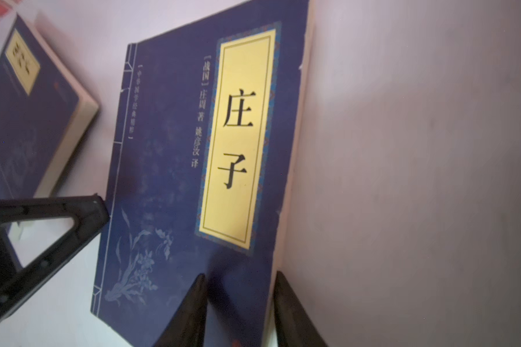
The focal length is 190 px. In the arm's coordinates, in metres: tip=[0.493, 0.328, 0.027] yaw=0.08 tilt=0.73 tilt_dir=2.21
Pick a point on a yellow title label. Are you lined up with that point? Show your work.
Yellow title label: pixel (245, 64)
Where the gripper would land if it went straight down: (243, 284)
Gap right in the image ≈ 0.004 m
Gap up in the image ≈ 0.102 m
Image right, in the arm's axes = (cos(yaw), sin(yaw)) = (cos(0.08), sin(0.08)) = (0.997, 0.080)
Image up, in the arm's axes = (-sin(yaw), cos(yaw)) = (-0.080, 0.997)
Move = gap right · image right + gap up · image up = 0.004 · (0.997, 0.080) + 0.102 · (-0.080, 0.997) = (-0.004, 0.102) m
Goal = tip + move = (0.493, 0.328) + (-0.004, 0.102) = (0.489, 0.430) m
Distance to move = √((-0.004)² + 0.102²) = 0.102 m
Lined up (within 0.02 m)? 0.102 ≥ 0.02, so no
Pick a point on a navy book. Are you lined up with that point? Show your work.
Navy book: pixel (213, 84)
Where the gripper would land if it went straight down: (243, 284)
Gap right in the image ≈ -0.016 m
Gap up in the image ≈ 0.098 m
Image right, in the arm's axes = (cos(yaw), sin(yaw)) = (cos(0.08), sin(0.08)) = (0.997, 0.080)
Image up, in the arm's axes = (-sin(yaw), cos(yaw)) = (-0.080, 0.997)
Move = gap right · image right + gap up · image up = -0.016 · (0.997, 0.080) + 0.098 · (-0.080, 0.997) = (-0.024, 0.096) m
Goal = tip + move = (0.493, 0.328) + (-0.024, 0.096) = (0.469, 0.424) m
Distance to move = √((-0.024)² + 0.096²) = 0.099 m
Lined up (within 0.02 m)? 0.099 ≥ 0.02, so no
